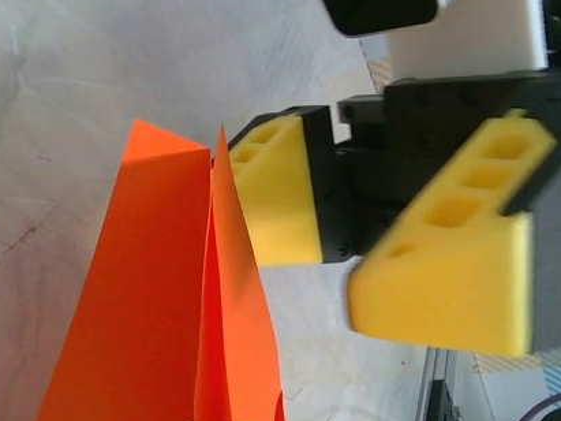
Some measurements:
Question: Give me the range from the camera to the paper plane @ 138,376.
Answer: About 11.3 centimeters

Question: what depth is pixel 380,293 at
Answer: About 11.8 centimeters

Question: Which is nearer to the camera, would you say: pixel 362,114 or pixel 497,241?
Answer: Pixel 497,241

